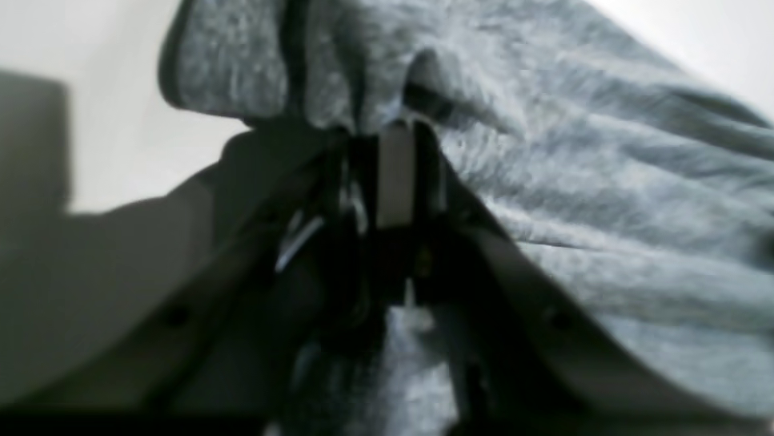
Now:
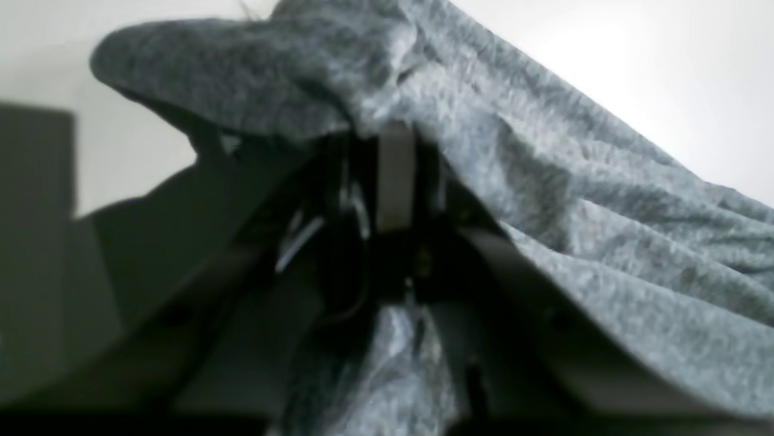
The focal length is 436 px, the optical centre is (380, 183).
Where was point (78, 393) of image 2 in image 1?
on the gripper
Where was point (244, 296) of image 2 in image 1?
on the gripper
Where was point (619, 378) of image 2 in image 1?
on the gripper
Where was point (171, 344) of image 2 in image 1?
on the gripper
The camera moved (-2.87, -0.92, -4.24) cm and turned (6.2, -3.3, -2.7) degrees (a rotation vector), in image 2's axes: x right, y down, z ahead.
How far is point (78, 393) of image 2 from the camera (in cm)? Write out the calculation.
Same point in image 1: it moves with the camera, so can't triangulate
Depth ≈ 5.0 cm
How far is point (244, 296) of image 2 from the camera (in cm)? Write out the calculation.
Same point in image 1: it moves with the camera, so can't triangulate
Depth ≈ 6.8 cm
